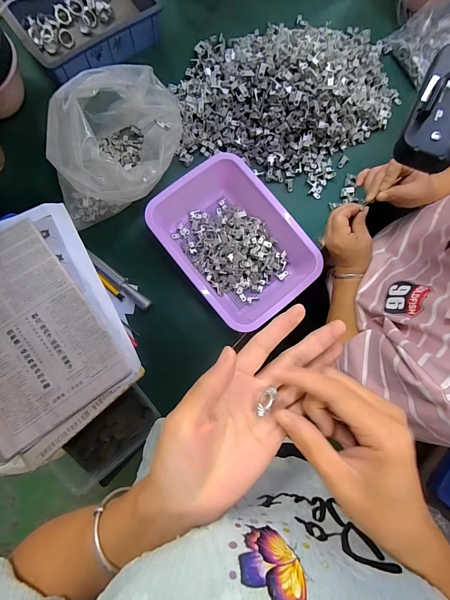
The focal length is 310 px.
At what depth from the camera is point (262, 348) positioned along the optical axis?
8.18 inches

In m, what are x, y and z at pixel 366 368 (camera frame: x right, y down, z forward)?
(0.188, 0.090, 0.412)

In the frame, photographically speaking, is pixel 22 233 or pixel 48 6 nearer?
pixel 22 233

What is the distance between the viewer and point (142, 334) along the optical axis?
54.7 centimetres

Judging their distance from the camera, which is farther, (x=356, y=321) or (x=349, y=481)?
(x=356, y=321)

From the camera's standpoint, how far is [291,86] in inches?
21.32

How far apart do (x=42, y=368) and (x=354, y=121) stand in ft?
2.247

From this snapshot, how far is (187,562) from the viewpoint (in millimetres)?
170

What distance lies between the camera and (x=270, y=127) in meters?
0.570

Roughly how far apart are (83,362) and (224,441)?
312mm

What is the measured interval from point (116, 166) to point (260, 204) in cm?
24.3

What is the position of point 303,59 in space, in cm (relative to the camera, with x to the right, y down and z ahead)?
(13.6, -41.6, 53.6)

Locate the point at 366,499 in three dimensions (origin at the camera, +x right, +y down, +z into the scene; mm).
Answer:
(81, 114, 177)

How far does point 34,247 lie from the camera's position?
447 millimetres

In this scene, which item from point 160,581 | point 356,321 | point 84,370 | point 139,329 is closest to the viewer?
point 160,581

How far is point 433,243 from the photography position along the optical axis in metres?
0.458

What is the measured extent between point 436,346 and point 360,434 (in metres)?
0.215

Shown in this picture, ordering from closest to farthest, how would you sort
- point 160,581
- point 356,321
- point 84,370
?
point 160,581, point 84,370, point 356,321

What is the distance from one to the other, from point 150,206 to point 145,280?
0.135 meters

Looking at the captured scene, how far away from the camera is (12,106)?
0.552m

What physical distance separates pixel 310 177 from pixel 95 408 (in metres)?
0.547

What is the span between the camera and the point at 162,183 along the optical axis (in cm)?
56.6

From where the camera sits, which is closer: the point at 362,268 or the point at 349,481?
the point at 349,481
